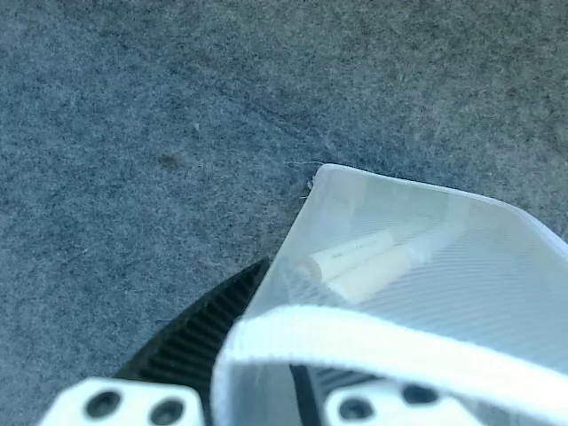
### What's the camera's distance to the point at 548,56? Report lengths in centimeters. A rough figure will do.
23 cm

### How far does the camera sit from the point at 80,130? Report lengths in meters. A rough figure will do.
0.23 m

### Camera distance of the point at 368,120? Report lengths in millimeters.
230 mm

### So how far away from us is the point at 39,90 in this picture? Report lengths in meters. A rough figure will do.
0.23 m

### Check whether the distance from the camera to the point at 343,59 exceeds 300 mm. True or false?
false

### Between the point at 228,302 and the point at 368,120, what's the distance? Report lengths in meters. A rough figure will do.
0.16 m

